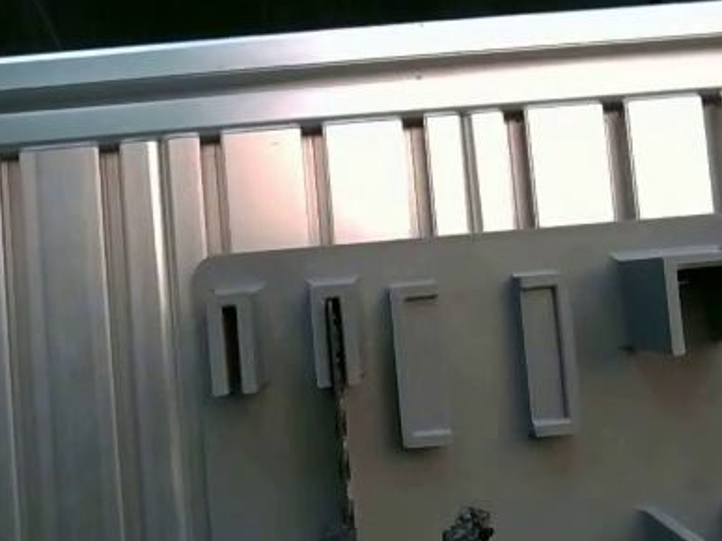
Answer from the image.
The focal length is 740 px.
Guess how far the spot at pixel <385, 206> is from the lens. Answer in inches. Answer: 11.3 inches.
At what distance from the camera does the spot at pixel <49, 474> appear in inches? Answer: 11.0 inches.
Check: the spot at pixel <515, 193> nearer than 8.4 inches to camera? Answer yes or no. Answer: No.
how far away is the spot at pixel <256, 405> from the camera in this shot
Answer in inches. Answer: 11.0 inches.
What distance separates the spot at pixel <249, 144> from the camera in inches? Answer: 11.2 inches.
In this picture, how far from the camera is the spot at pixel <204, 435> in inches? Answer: 10.9 inches.
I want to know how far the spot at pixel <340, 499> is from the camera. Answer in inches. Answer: 10.9 inches.
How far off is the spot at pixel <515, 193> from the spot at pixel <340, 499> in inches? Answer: 5.3 inches.
